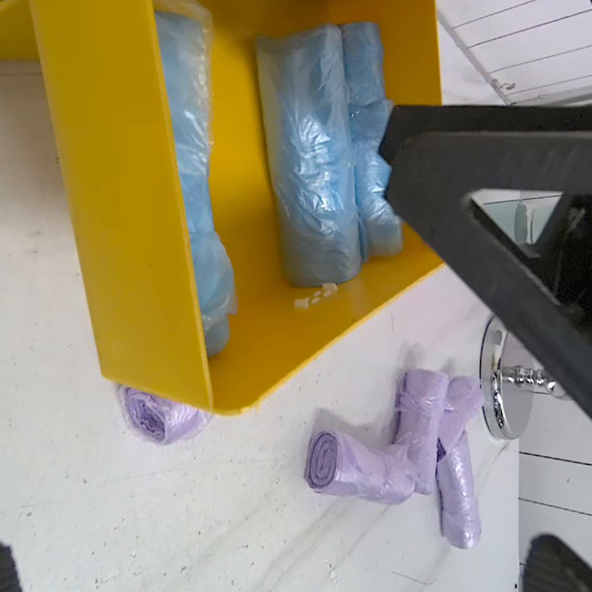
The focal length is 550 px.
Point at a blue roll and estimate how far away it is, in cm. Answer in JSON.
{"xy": [304, 93], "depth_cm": 24.1}
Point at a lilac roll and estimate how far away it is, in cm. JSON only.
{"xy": [347, 468], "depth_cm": 38.0}
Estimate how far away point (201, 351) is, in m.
0.15
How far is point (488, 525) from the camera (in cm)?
64.9
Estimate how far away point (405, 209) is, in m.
0.12
